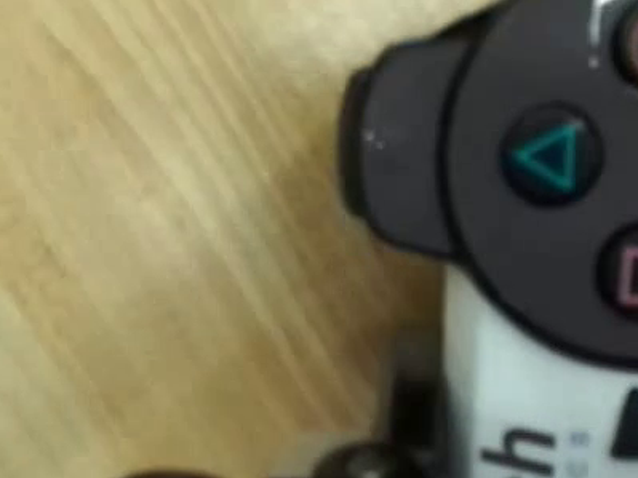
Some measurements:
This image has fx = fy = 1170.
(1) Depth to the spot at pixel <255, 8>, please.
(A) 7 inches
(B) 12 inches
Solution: (A) 7 inches
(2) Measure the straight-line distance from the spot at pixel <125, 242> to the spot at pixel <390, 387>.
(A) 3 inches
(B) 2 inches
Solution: (A) 3 inches
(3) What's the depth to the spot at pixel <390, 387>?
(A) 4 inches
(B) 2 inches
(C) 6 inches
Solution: (C) 6 inches
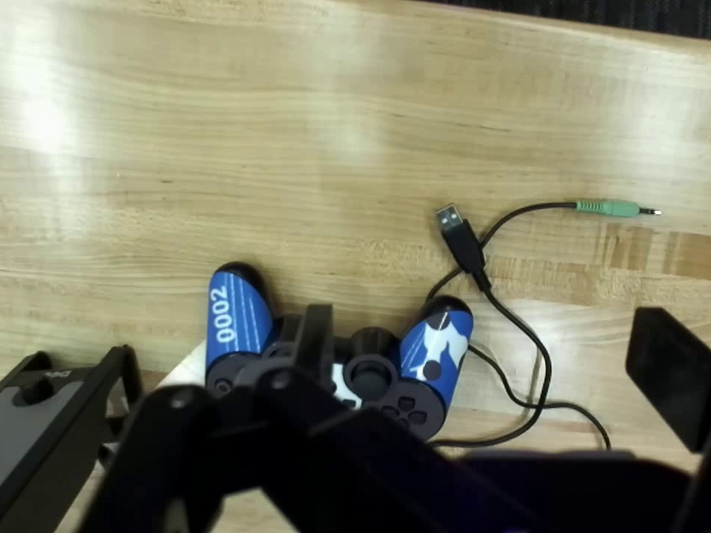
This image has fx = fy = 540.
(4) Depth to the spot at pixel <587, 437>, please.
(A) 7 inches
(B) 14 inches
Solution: (B) 14 inches
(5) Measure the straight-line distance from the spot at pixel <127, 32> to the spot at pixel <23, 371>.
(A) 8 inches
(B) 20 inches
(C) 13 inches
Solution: (A) 8 inches
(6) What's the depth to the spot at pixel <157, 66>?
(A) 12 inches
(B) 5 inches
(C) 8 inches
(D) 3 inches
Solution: (A) 12 inches
